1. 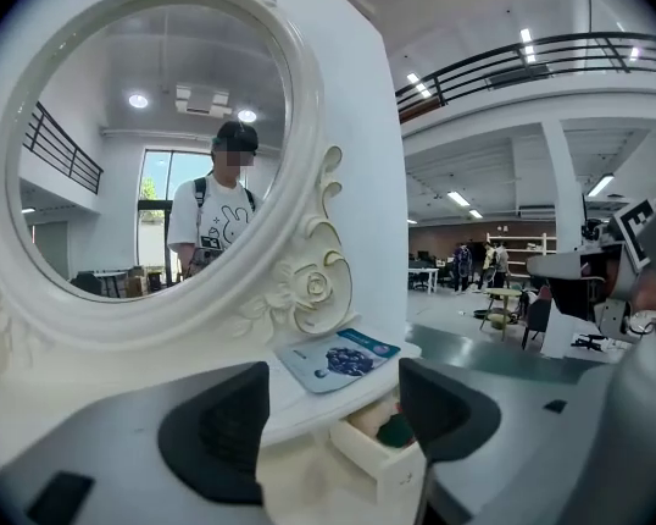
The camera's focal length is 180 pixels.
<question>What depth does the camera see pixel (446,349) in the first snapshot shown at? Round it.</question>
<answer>1.9 meters</answer>
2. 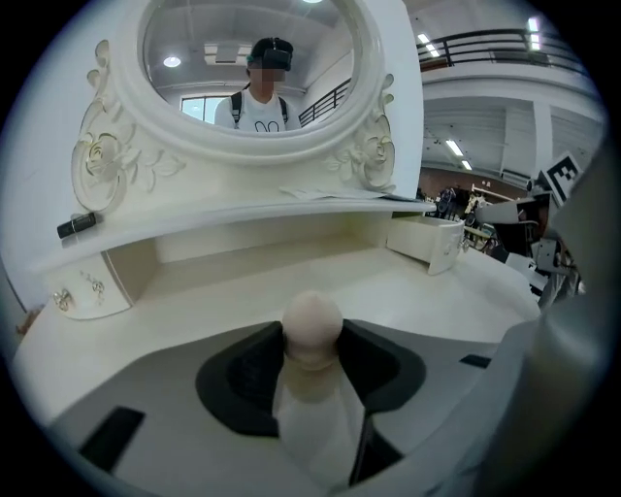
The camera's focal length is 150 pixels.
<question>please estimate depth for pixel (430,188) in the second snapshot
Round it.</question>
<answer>4.0 meters</answer>
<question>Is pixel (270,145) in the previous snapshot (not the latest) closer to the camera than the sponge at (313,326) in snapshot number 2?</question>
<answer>No</answer>
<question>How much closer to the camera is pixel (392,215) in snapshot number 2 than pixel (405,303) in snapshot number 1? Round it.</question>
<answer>0.3 meters</answer>
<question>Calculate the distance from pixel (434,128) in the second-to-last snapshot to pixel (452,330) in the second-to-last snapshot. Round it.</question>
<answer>2.9 meters</answer>
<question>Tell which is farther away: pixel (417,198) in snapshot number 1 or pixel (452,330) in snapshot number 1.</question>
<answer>Pixel (417,198) in snapshot number 1</answer>
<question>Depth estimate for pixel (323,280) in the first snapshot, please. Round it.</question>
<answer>0.3 meters</answer>
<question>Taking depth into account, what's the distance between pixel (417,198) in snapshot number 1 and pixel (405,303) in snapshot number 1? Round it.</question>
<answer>4.5 meters</answer>
